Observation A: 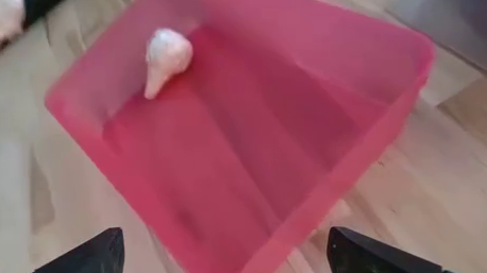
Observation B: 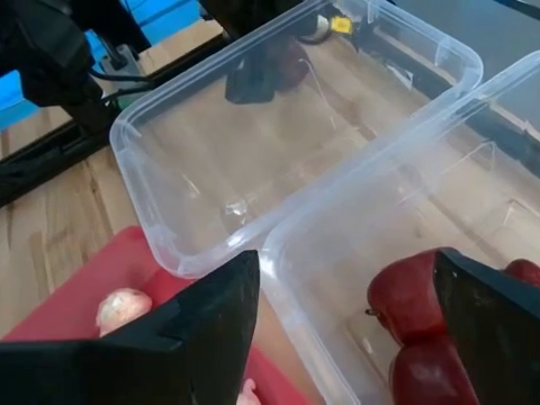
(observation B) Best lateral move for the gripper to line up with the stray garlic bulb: left.
